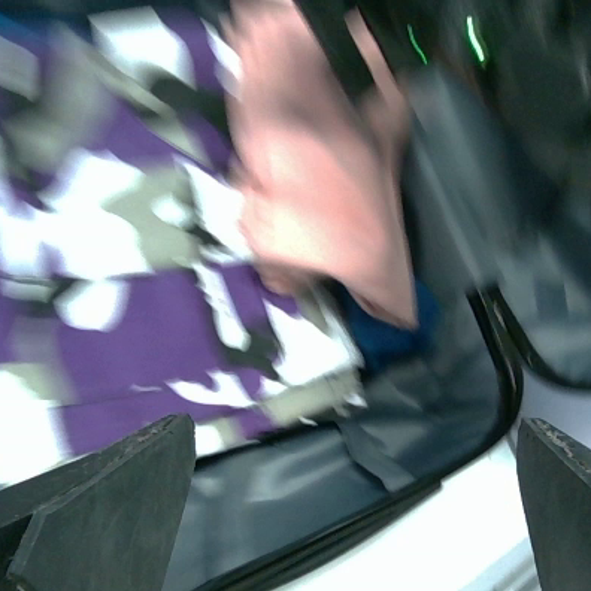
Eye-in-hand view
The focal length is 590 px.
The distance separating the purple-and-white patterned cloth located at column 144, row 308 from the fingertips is 246 mm.
